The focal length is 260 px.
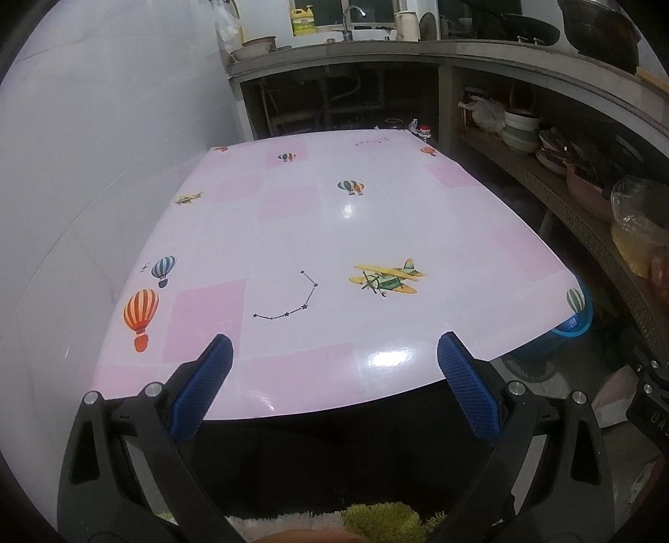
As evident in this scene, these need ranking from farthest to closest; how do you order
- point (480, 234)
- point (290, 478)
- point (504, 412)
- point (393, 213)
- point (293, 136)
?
point (293, 136), point (393, 213), point (480, 234), point (290, 478), point (504, 412)

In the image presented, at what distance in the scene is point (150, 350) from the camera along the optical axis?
0.21m

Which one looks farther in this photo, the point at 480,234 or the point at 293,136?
the point at 293,136

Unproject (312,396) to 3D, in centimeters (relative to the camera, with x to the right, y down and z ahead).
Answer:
(-1.7, 9.6, 17.0)

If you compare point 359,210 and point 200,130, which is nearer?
point 359,210

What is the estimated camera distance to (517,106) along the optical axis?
83.8cm

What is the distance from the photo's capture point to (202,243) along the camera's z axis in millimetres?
324

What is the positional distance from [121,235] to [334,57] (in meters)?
1.16

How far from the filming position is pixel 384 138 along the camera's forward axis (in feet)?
1.77

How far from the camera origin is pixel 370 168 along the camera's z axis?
424mm

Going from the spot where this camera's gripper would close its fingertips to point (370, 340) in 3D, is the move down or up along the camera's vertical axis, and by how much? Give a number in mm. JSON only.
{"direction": "down", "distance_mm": 25}

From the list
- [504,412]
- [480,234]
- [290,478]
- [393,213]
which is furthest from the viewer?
[393,213]

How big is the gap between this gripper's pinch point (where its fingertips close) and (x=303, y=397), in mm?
77

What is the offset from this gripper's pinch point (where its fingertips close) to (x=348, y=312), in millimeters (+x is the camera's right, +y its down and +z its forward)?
(11, 6, 90)

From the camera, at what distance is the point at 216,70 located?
2.482ft

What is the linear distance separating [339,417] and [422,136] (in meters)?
1.20

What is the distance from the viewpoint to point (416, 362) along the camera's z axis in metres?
0.18

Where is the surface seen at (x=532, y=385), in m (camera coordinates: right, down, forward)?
(0.557, 0.339, 0.506)

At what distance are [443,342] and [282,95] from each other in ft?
5.75

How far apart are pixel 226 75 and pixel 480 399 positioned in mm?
1364

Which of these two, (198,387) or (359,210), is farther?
(359,210)

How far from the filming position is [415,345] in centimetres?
18.9

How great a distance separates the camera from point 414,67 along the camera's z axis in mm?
1070

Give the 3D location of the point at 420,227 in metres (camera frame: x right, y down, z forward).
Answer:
(0.100, -0.045, 0.292)

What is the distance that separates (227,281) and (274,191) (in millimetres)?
196

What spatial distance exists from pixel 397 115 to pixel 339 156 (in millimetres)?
1246

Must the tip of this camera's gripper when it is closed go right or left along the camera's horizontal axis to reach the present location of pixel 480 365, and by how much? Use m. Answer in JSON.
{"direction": "right", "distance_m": 0.053}
